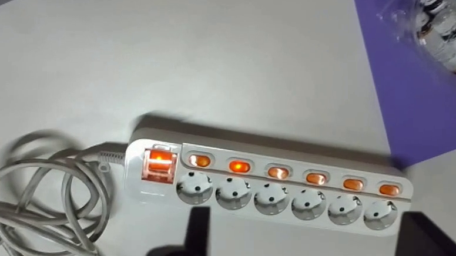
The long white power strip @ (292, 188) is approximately 0.08 meters in width.
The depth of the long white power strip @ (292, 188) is 0.46 meters.
